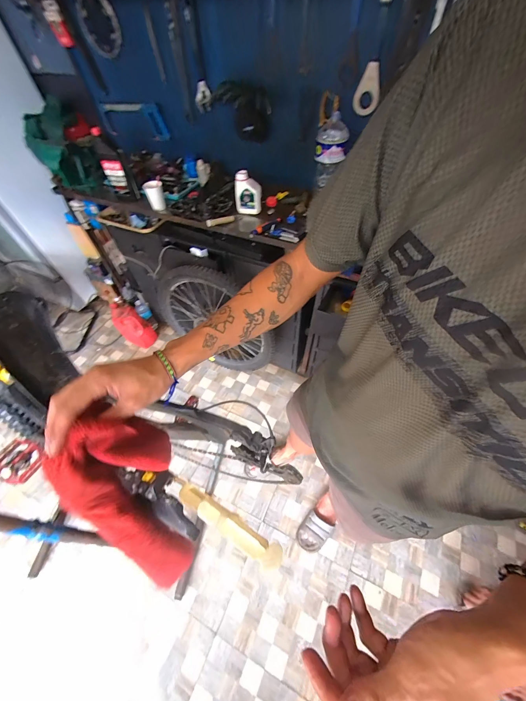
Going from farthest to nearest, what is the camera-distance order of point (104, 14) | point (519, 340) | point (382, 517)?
1. point (104, 14)
2. point (382, 517)
3. point (519, 340)

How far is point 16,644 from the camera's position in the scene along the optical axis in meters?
1.03

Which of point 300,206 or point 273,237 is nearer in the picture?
point 273,237

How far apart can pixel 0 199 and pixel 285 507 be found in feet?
7.05

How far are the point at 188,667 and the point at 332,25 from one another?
87.77 inches

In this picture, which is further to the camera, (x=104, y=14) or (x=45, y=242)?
(x=45, y=242)

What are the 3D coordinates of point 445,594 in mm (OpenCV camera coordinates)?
(729, 974, 1066)

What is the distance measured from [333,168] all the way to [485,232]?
1023 millimetres

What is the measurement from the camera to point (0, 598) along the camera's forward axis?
1.09 meters

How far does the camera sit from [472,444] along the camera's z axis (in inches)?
8.88

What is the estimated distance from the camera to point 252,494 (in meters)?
1.31

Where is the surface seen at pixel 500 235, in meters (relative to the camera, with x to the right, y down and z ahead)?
(0.162, -0.078, 0.183)

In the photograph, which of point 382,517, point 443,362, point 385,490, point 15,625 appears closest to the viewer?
point 443,362

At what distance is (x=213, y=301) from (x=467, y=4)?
3.872 feet

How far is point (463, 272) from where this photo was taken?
203 mm

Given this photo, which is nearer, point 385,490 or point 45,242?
point 385,490

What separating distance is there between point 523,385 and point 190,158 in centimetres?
152.1

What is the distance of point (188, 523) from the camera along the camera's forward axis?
38.2 cm

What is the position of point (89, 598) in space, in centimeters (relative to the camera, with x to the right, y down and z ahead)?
(-72.6, 103.1, 110.5)

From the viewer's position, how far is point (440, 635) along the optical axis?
0.728ft

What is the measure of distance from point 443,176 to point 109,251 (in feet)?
6.24

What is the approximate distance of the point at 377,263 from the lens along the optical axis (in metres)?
0.29

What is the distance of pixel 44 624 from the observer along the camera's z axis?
41.93 inches
